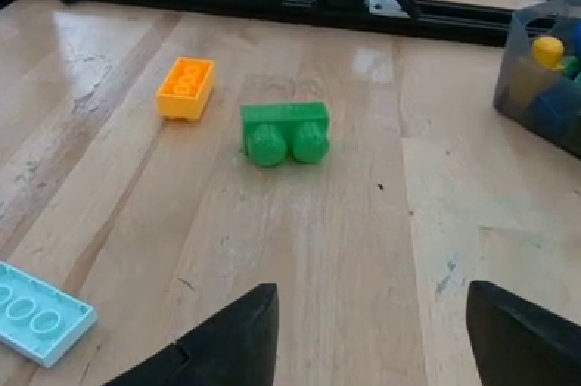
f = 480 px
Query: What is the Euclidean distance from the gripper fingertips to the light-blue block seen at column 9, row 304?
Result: 209 mm.
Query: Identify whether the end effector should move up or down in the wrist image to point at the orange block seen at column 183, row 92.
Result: Shift up, then it points at the orange block seen at column 183, row 92.
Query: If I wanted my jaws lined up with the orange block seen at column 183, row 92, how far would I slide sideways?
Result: My estimate is 123 mm to the left.
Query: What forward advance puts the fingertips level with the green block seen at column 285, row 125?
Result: 247 mm in the pointing direction.
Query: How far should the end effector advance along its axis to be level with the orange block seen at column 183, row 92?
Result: 292 mm from the fingertips.
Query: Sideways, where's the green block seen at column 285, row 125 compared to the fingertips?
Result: Approximately 39 mm to the left.
